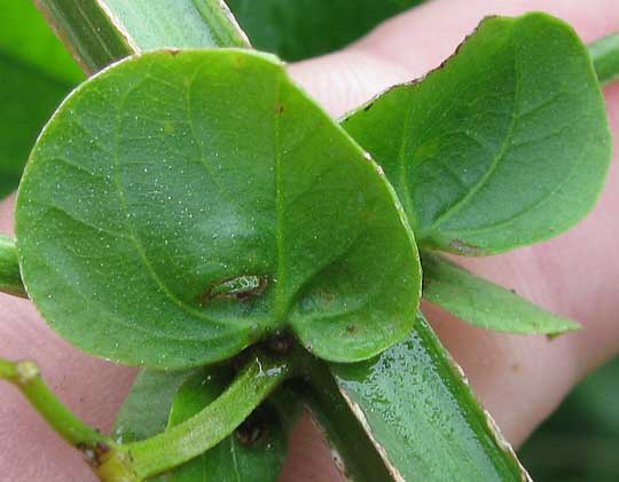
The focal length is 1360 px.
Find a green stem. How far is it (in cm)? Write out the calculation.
Position in the image: (198, 426)
Opposite edges: (109, 481), (288, 366)
Span in pixels = √((288 - 109)² + (481 - 366)²) = 213 px
Physical span ≈ 1.7 cm
Depth = focal length × physical span / span in pixels = 1360 × 1.7 / 213 = 10.9 cm
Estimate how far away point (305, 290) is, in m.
0.115
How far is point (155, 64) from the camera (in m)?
0.103
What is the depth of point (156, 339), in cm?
11.3
